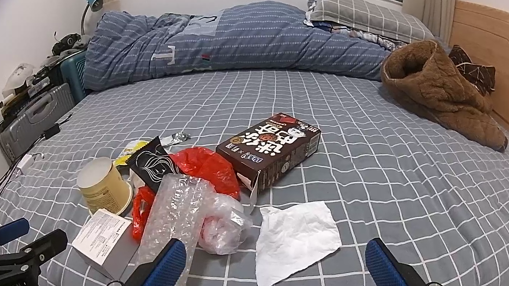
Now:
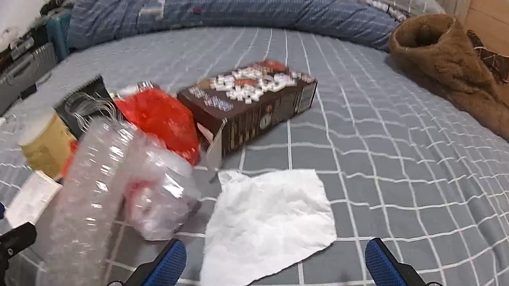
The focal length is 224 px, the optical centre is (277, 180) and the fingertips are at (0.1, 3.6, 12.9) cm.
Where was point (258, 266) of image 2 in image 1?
[292, 266]
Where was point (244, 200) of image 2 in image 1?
[280, 225]
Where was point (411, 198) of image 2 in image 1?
[398, 214]
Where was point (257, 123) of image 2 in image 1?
[279, 169]
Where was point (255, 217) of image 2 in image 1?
[288, 235]
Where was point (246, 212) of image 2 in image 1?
[282, 232]
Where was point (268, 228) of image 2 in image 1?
[296, 241]
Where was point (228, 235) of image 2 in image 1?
[272, 248]
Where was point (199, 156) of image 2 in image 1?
[239, 195]
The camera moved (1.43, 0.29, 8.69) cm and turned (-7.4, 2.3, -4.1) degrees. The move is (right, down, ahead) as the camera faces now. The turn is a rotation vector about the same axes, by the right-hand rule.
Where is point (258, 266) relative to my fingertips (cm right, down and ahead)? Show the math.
Same point in image 1: (292, 266)
Lens distortion: small
With the camera's turn undone = (292, 266) rotated by (7.4, -2.3, 4.1) degrees = (278, 235)
Disparity in y = 235 - 266 = -31 px
Pixels from centre = 235 - 180 = 55 px
Depth = (focal length · move down - pixels from centre · move ahead) / disparity = (224 · 0.29 - 55 · 8.69) / (-31) = (64.96 - 477.95) / (-31) = -412.99 / (-31) = 13.3 cm
Right of the camera ≈ -1.2 cm
Down from the camera ≈ 5.4 cm
From the fingertips = (right, down, depth) - fingertips = (-1.2, 5.4, 13.3) - (0.1, 3.6, 12.9) = (-1.3, 1.8, 0.4) cm
If I closed now, would that point be between the fingertips? no
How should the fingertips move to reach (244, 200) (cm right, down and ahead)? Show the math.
Same point in image 1: (280, 225)
Lens distortion: small
With the camera's turn undone = (280, 225) rotated by (7.4, -2.3, 4.1) degrees = (269, 195)
Disparity in x = 269 - 244 = 25 px
Pixels from centre = 269 - 277 = -8 px
Depth = (focal length · move right - pixels from centre · move ahead) / disparity = (224 · 1.43 - (-8) · 8.69) / 25 = (320.32 - (-69.52)) / 25 = 389.84 / 25 = 15.6 cm
Right of the camera = (x - centre x) · depth / focal length = (244 - 277) · 15.6 / 224 = -2.3 cm
Down from the camera = (y - centre y) · depth / focal length = (200 - 180) · 15.6 / 224 = 1.4 cm
From the fingertips = (right, down, depth) - fingertips = (-2.3, 1.4, 15.6) - (0.1, 3.6, 12.9) = (-2.4, -2.2, 2.7) cm
If I closed now, would that point be between the fingertips? no
